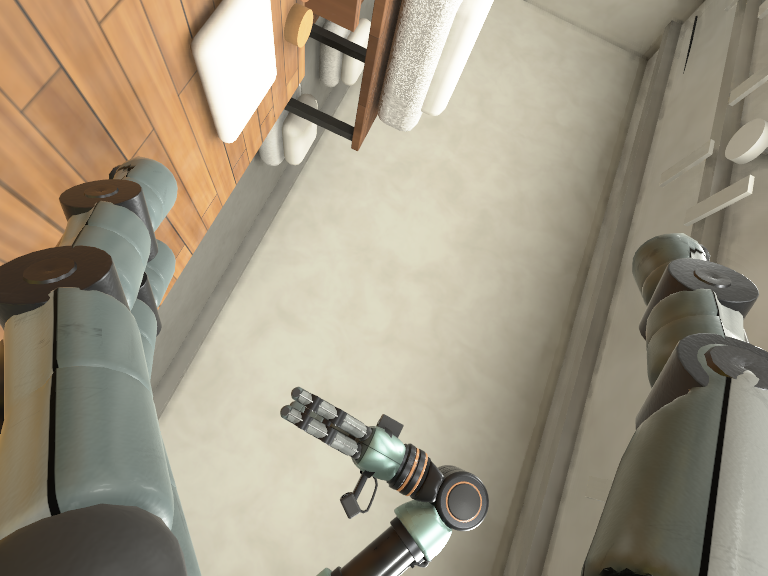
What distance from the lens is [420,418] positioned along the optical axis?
12.024ft

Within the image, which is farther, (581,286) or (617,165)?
(617,165)

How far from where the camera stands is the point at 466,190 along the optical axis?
4.352m

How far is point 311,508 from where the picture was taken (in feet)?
10.981

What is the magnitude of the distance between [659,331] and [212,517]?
377.1 centimetres

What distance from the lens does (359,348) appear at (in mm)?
3745

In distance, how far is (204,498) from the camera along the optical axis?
3.251m

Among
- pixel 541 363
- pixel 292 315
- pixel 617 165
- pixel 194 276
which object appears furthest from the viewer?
pixel 617 165

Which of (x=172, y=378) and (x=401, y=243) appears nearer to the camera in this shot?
(x=172, y=378)

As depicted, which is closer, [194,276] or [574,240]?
[194,276]

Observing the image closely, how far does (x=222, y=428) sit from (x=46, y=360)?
3705 mm

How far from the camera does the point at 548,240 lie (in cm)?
434.4

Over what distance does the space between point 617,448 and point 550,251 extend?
2.020 m

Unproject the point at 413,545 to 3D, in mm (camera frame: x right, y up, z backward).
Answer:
(35, -309, -534)

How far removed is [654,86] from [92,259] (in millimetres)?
5547

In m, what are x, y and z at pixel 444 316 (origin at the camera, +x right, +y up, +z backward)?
(0.536, -0.252, -3.949)

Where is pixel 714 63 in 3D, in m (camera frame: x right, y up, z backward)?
(2.805, 1.905, -3.785)

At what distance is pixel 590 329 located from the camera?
357.9 centimetres

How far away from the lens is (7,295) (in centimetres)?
6.6

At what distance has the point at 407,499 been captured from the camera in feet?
11.399

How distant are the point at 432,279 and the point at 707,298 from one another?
395.4 cm

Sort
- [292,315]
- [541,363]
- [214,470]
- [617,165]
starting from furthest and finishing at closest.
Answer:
[617,165]
[541,363]
[292,315]
[214,470]

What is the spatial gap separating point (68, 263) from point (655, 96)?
215.54 inches
